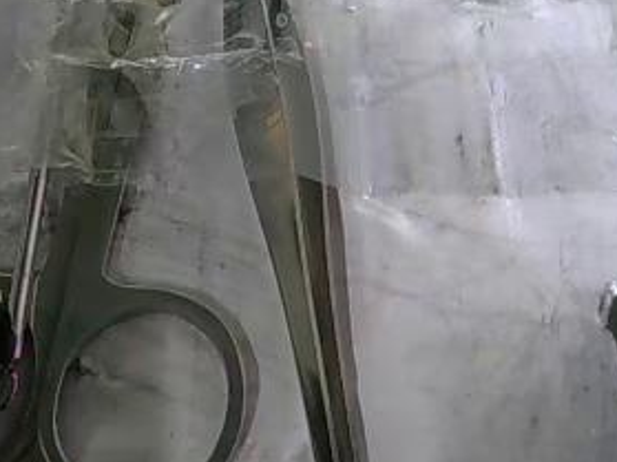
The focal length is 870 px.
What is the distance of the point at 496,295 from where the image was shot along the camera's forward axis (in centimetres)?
11.3

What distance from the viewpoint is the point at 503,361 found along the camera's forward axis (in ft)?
0.354

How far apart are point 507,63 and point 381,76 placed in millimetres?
20

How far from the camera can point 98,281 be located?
105mm

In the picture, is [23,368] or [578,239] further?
[578,239]

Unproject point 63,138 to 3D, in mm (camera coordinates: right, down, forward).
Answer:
(-34, -13, 117)

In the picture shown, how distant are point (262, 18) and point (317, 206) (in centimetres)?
3.3

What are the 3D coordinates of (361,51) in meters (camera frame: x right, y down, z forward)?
(0.008, -0.027, 0.133)

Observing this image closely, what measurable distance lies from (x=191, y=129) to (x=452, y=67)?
4.1 centimetres

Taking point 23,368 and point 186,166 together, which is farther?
point 186,166

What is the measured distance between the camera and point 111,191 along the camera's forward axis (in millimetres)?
112

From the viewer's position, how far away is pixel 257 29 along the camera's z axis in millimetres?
127

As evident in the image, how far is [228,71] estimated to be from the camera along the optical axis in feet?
0.405

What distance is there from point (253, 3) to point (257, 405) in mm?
61

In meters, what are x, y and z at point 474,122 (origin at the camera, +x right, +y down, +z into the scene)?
(0.024, -0.016, 0.129)

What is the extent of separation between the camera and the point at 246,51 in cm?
12.5

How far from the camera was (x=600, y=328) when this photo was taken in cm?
11.1

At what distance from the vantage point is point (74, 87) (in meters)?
0.122

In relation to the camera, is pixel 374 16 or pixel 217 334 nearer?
pixel 217 334

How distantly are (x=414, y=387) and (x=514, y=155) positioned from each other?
39 mm

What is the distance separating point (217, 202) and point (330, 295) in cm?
2.1
